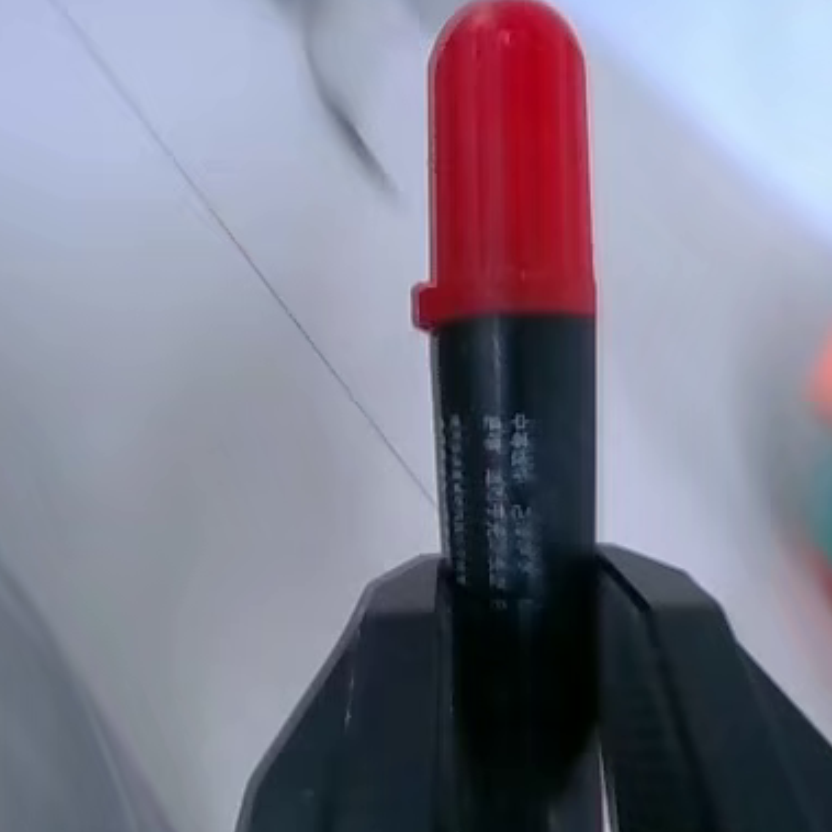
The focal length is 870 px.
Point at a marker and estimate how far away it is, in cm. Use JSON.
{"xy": [508, 310], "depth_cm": 8.7}
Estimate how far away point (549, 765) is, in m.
0.092
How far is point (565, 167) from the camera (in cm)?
8.9
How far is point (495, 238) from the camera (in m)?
0.088
